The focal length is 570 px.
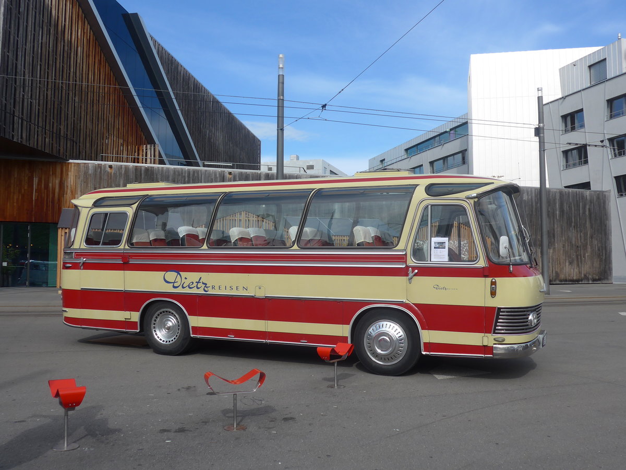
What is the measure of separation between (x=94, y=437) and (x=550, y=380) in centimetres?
566

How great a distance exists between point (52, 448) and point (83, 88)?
934 inches

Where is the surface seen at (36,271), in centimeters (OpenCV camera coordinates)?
(-1186, 155, 2456)

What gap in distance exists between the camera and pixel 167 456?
4.74m

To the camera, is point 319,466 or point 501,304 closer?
point 319,466

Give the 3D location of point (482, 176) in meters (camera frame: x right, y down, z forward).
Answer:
(2.35, -0.81, 7.95)

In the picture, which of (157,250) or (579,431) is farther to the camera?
(157,250)

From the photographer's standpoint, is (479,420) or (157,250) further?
(157,250)

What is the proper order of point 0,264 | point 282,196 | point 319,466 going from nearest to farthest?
point 319,466 < point 282,196 < point 0,264

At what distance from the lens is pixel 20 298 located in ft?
62.2

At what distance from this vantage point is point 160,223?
9711 millimetres

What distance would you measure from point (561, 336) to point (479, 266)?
17.2 feet

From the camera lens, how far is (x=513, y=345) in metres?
7.23

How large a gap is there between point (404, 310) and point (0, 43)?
1867cm

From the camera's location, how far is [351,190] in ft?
27.5

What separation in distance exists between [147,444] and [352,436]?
72.0 inches

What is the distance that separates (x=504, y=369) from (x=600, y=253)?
77.8ft

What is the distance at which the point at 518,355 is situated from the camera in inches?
284

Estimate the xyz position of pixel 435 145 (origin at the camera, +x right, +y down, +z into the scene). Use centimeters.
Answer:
(1325, -963, 6209)

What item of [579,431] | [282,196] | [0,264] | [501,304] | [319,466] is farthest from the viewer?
[0,264]

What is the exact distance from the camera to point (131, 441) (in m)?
5.11

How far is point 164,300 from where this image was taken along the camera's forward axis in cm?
954

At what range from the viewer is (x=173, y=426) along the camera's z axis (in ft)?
18.2
